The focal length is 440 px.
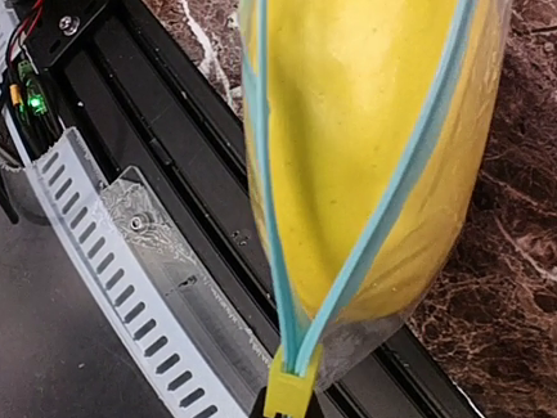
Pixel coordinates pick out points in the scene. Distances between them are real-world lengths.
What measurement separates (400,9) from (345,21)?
0.012 m

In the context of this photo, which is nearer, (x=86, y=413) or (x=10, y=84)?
(x=86, y=413)

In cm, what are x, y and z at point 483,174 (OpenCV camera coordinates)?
(9.0, -1.4, 18.0)

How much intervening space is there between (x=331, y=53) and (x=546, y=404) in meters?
0.183

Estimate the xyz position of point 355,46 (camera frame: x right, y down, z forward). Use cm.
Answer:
(1.6, -3.3, 8.5)

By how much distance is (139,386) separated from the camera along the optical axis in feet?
0.729

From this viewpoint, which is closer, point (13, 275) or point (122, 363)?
point (122, 363)

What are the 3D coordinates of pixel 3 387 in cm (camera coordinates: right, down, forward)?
(-19.6, 13.1, 25.7)

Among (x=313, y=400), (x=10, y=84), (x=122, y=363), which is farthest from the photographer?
(x=10, y=84)

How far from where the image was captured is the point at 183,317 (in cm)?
21.6

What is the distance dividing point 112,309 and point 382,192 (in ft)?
0.631

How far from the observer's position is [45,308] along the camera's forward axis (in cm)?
24.5

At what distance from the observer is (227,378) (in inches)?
8.17

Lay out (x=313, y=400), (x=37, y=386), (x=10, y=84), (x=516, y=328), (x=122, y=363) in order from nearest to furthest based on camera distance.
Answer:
1. (x=313, y=400)
2. (x=516, y=328)
3. (x=122, y=363)
4. (x=37, y=386)
5. (x=10, y=84)

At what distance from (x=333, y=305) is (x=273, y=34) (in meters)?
0.059

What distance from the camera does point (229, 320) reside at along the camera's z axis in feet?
0.685

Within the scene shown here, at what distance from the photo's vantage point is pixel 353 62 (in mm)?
85

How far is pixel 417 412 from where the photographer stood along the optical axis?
0.181 m

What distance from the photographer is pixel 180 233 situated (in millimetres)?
222

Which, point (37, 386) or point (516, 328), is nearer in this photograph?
point (516, 328)

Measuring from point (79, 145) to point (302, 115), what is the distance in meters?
0.195

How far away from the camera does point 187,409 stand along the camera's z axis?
21.3 centimetres
